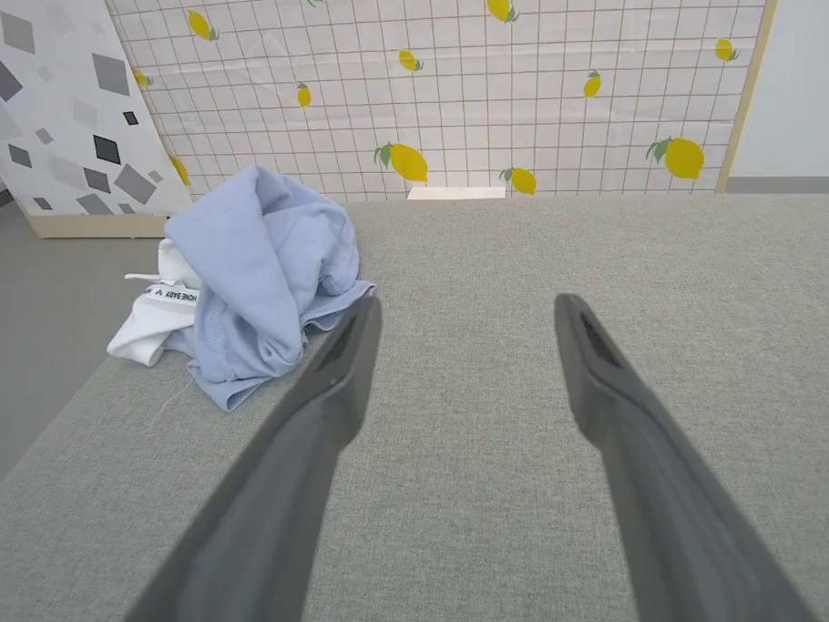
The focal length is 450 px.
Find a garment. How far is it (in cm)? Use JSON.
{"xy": [262, 236], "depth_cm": 29.5}
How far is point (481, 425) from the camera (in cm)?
25.1
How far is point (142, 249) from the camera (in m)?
1.173
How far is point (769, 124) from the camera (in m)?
1.038
